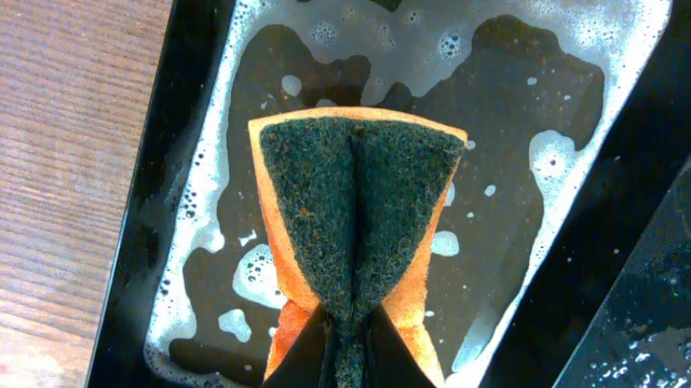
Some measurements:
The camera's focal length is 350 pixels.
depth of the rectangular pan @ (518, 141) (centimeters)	15.7
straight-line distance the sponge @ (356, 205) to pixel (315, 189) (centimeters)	1.3
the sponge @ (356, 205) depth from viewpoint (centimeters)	8.9
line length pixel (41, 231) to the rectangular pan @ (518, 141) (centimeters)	22.7
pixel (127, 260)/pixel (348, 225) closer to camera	pixel (348, 225)
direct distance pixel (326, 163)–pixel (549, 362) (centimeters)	14.0
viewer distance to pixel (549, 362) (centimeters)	15.0
